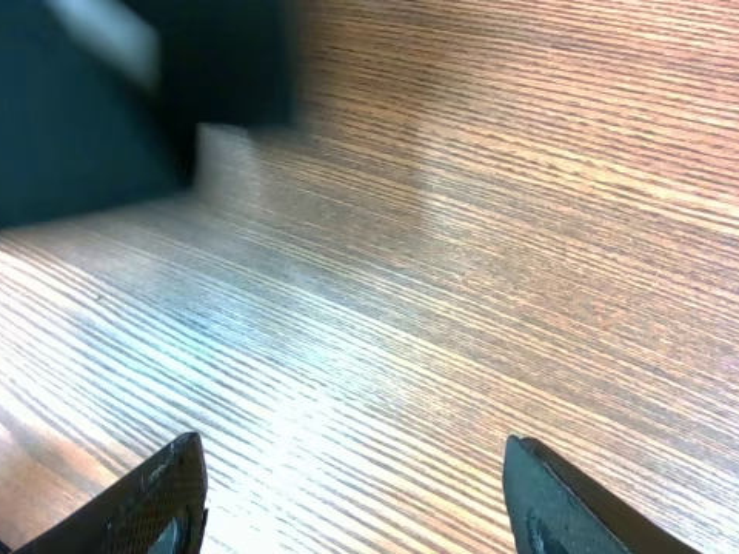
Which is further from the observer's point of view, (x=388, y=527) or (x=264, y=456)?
(x=264, y=456)

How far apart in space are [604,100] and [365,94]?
10.1cm

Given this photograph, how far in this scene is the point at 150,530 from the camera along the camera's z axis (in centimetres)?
6.9

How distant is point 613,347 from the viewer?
200mm

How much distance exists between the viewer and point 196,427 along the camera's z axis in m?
0.286

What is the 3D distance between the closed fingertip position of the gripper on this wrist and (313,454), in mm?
175

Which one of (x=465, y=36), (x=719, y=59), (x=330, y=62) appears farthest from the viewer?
(x=330, y=62)

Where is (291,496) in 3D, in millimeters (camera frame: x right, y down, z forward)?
(-41, 117, 265)

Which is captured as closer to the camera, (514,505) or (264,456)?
(514,505)

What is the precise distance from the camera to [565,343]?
207 millimetres

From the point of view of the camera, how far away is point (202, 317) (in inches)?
10.92

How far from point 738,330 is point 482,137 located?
121 mm

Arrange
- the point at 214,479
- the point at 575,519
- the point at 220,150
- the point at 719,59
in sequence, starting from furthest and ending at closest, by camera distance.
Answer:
the point at 214,479 > the point at 220,150 > the point at 719,59 > the point at 575,519

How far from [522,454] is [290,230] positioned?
0.185 meters

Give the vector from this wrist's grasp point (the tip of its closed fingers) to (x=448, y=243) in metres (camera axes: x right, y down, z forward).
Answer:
(0.036, -0.049, 0.126)

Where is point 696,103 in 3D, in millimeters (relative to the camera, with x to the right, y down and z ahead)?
(120, -64, 182)

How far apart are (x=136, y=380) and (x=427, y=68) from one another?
0.242 meters

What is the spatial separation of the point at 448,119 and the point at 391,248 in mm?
62

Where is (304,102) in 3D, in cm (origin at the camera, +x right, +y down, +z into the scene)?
(-3.2, -8.5, 24.2)

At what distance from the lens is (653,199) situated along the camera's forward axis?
190 mm

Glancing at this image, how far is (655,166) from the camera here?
18.9cm

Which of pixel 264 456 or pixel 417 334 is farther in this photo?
pixel 264 456

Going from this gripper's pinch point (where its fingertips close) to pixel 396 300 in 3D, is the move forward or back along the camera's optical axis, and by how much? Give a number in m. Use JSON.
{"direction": "forward", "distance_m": 0.138}

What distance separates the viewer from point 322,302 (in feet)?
0.813

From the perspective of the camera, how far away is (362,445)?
247mm

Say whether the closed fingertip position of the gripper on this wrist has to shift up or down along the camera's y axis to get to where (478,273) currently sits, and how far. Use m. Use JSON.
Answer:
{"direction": "up", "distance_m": 0.036}

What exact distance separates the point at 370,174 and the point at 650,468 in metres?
0.170
